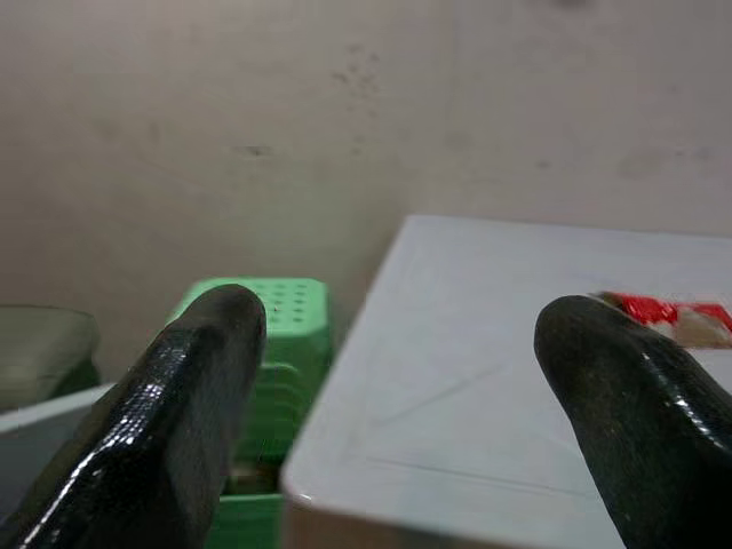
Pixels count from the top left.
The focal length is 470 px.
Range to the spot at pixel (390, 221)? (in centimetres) approx. 94.0 cm
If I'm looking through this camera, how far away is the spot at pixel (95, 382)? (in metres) approx. 0.817 m
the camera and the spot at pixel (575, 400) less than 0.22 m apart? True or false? true
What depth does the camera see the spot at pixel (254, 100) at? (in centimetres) approx. 89.8 cm
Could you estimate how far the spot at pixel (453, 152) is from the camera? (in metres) approx. 0.895 m
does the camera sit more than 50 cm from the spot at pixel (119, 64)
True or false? true
